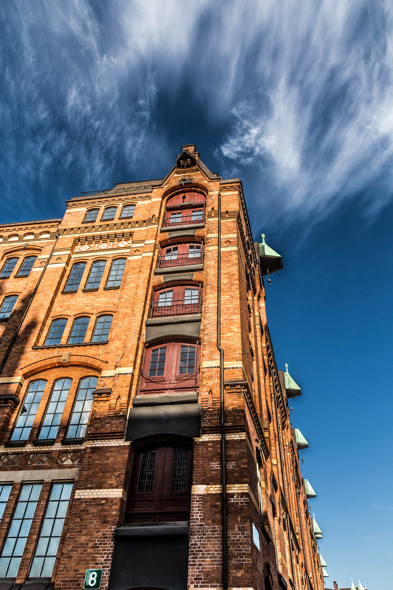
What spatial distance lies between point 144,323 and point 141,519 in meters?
7.29

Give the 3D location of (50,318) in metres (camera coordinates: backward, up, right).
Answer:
(-19.75, -1.07, -6.60)

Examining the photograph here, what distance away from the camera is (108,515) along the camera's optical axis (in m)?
12.8

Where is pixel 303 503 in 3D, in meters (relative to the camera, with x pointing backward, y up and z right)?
(-45.44, -21.66, 11.16)

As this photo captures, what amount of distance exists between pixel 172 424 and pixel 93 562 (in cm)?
438

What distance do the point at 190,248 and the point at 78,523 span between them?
12637 mm

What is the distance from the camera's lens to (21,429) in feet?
53.1

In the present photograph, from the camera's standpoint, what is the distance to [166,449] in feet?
46.8

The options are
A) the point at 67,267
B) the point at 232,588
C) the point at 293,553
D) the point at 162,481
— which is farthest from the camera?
the point at 293,553

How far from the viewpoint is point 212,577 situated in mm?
11305

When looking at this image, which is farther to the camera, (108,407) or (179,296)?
(179,296)

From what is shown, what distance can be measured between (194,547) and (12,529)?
624cm

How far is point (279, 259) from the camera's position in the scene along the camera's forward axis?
32.1 metres

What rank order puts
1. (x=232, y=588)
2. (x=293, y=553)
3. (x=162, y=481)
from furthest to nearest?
(x=293, y=553)
(x=162, y=481)
(x=232, y=588)

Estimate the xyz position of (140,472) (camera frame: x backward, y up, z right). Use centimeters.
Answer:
(-1403, -569, -180)

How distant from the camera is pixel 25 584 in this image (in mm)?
12656

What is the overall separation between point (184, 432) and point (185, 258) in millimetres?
8982

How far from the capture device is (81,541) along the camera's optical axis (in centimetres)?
1262

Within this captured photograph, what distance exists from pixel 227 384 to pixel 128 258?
9023mm

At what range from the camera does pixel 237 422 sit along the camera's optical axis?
13.9 m

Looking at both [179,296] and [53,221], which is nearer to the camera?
[179,296]

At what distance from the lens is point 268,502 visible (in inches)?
690

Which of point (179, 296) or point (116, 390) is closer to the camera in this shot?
point (116, 390)
